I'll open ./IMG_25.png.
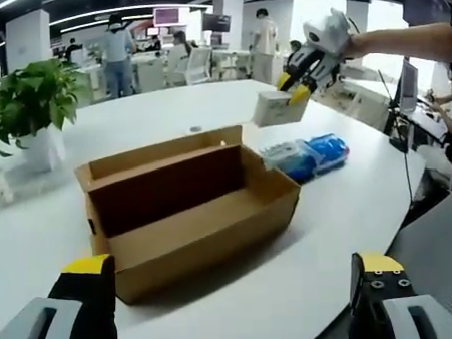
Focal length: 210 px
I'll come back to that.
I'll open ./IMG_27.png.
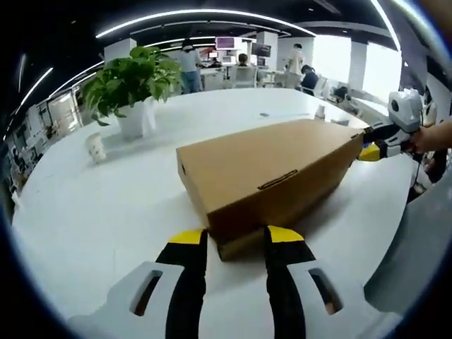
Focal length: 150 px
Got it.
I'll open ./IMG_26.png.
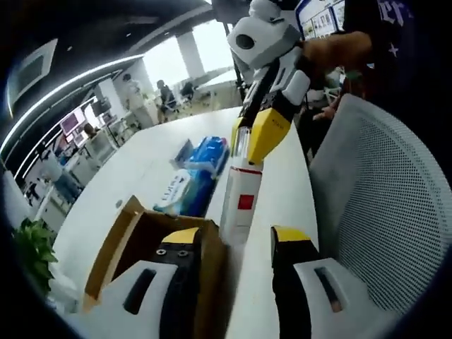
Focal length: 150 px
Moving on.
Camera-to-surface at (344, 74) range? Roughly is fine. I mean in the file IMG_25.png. 415 cm.
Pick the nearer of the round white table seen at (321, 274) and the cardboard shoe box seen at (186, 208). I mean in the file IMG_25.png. The round white table.
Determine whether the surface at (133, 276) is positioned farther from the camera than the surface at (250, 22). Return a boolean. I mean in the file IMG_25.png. False
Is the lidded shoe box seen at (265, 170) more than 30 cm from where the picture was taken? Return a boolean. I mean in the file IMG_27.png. False
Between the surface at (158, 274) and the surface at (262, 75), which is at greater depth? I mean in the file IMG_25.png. The surface at (262, 75).
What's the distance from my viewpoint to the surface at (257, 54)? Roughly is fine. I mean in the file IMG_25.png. 336 cm.
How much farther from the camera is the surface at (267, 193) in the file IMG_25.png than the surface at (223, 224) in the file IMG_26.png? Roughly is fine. 23 cm.
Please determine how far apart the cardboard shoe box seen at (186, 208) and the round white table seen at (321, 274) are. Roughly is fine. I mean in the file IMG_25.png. 26 cm.
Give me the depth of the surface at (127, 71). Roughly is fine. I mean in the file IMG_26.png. 414 cm.
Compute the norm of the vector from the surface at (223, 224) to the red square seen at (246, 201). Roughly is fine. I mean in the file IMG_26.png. 4 cm.
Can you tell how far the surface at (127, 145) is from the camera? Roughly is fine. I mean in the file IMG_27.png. 41 cm.
